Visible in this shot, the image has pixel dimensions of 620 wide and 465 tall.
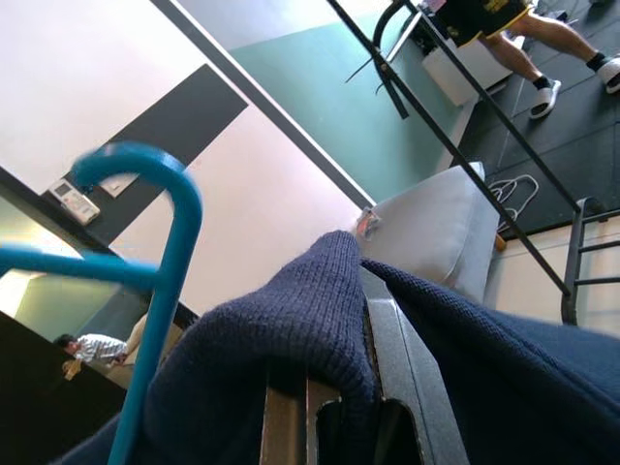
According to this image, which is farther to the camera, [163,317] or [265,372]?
[163,317]

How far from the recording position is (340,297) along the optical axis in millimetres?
73

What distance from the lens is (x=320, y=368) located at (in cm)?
6.3

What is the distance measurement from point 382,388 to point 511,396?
4.1cm

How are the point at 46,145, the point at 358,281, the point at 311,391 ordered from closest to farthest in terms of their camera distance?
the point at 311,391 < the point at 358,281 < the point at 46,145

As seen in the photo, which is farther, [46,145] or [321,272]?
[46,145]

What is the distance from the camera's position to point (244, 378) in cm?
7.5

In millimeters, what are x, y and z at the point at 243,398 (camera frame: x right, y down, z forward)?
(-13, 35, 79)

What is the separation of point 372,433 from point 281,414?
0.02 metres

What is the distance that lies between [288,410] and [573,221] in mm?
1195

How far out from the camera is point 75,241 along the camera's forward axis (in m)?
1.05

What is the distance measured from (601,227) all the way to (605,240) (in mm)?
61

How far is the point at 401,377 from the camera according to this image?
0.07 m

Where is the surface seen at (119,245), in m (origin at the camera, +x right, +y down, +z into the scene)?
(-0.535, 0.057, 1.101)

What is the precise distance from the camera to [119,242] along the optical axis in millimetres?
1103

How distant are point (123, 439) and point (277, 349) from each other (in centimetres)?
6.1

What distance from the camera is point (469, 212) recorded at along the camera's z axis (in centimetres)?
110.6

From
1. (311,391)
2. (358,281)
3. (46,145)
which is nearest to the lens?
(311,391)

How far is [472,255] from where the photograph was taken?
106.0cm

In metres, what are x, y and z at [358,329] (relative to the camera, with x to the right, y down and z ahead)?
(0.009, 0.019, 0.070)

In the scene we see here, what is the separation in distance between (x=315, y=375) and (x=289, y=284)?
1.9 centimetres

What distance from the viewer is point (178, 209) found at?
9.3 cm

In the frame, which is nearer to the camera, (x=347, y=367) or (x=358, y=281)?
(x=347, y=367)
